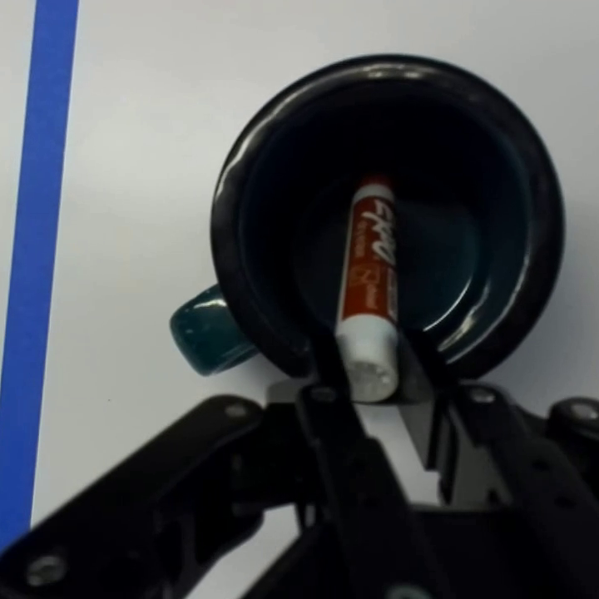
### Quick check: the marker at 366,329 wider than 3.6 cm?
No

### What's the distance from my viewpoint to the marker at 366,329? Measure in cm.
16.8 cm

### What's the distance from my viewpoint to the mug at 399,117? Measure in cm.
19.7 cm

